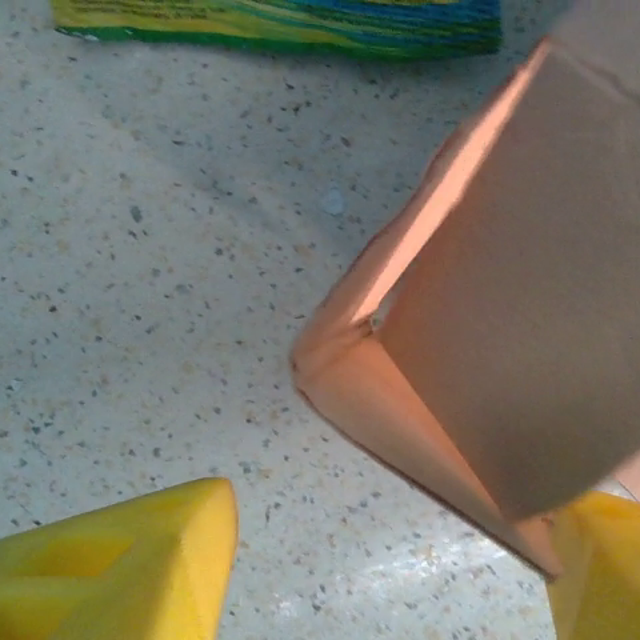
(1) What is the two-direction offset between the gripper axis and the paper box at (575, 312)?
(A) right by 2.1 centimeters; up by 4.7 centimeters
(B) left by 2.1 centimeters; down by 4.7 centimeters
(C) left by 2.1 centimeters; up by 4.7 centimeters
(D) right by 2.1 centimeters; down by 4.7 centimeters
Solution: A
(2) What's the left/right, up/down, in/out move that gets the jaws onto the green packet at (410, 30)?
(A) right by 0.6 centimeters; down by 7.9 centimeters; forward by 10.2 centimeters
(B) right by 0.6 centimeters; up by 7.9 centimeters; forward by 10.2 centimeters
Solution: B
